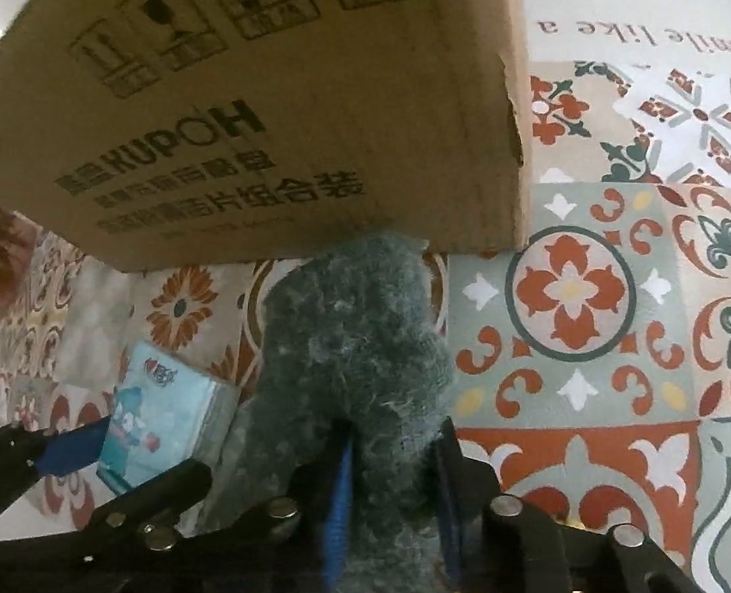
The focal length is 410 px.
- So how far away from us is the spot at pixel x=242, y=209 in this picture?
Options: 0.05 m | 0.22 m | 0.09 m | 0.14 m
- 0.14 m
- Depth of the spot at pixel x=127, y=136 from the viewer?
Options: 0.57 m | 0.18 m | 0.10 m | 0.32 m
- 0.10 m
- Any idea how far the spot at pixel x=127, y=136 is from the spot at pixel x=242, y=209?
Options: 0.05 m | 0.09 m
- 0.05 m
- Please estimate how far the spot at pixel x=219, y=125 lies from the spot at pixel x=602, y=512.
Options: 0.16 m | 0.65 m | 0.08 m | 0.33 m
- 0.16 m
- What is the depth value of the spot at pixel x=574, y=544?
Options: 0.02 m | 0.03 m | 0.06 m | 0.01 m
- 0.06 m
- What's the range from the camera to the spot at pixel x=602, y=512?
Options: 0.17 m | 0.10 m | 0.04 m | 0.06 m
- 0.10 m
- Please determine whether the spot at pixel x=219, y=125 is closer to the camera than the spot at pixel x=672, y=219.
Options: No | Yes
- Yes
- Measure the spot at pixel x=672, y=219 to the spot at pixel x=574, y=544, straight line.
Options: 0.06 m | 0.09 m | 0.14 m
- 0.14 m
